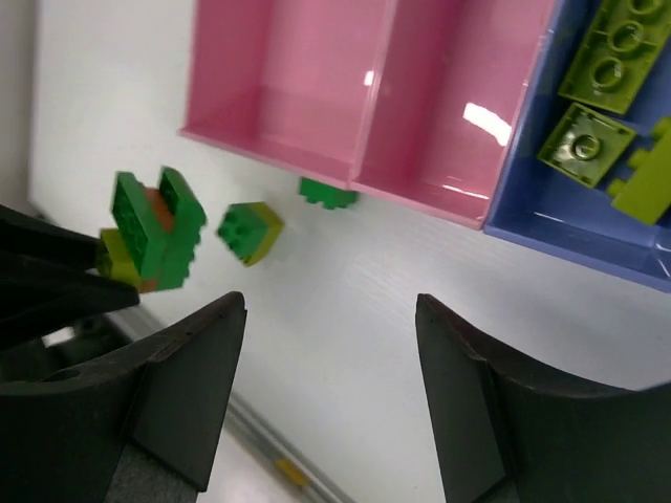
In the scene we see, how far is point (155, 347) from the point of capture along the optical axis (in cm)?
9.2

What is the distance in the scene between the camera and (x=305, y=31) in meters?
0.307

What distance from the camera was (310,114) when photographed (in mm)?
316

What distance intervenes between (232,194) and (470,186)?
21.8 centimetres

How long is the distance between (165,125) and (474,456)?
1.410ft

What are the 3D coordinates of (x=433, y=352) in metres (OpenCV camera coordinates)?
(0.025, 0.030, 0.118)

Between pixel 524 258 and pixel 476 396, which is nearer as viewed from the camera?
pixel 476 396

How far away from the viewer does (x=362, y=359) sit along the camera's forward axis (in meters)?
0.325

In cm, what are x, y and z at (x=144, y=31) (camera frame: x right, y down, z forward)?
(-20.4, -22.1, 41.5)

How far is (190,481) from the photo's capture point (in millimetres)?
99

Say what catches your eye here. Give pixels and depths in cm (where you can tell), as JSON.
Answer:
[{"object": "blue bin", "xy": [524, 225]}, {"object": "narrow pink bin", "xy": [440, 194]}, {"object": "wide pink bin", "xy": [283, 136], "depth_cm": 33.4}, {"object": "green-and-yellow lego", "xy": [250, 231], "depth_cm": 32.2}, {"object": "dark green lego", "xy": [327, 193]}]

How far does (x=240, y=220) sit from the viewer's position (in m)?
0.324

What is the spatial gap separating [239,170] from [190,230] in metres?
0.139

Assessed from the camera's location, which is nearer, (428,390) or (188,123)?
(428,390)

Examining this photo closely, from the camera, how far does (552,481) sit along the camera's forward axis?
0.058 meters

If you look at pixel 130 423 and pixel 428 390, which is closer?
pixel 130 423

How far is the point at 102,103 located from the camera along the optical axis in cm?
47.5

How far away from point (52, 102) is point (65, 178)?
0.101 metres
